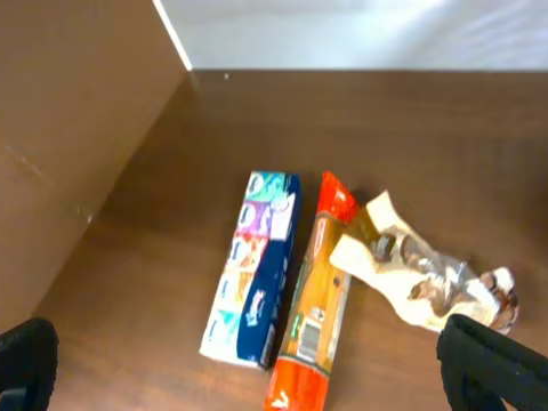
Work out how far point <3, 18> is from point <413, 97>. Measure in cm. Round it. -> The distance is about 63 centimeters.
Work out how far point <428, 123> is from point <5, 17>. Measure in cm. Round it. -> The distance is about 64 centimeters.
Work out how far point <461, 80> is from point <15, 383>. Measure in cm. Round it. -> The distance is about 72 centimeters.
